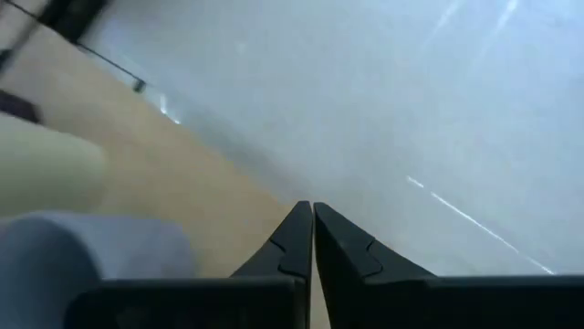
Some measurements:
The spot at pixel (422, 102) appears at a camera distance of 356 millimetres.
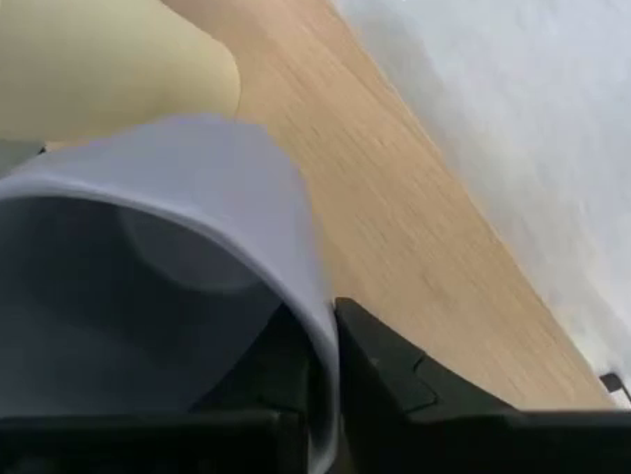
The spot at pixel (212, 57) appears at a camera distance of 208 millimetres.
